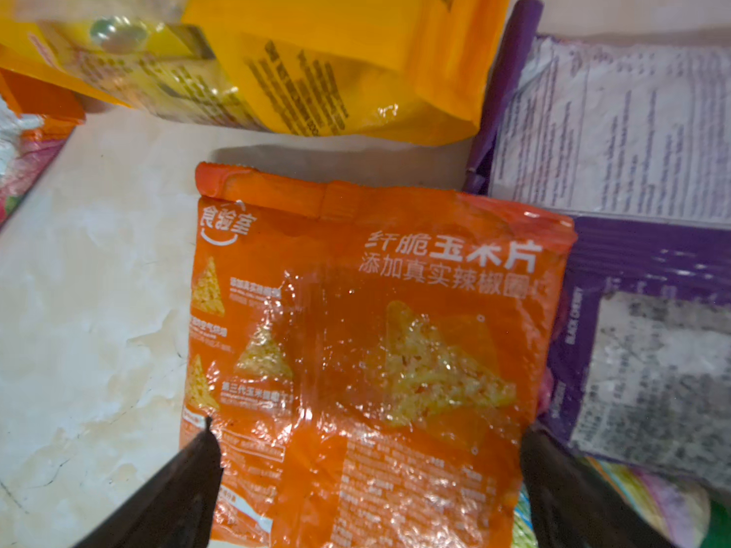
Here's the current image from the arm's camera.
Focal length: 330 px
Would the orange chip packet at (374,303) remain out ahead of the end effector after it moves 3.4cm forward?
No.
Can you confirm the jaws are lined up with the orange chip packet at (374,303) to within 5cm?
Yes.
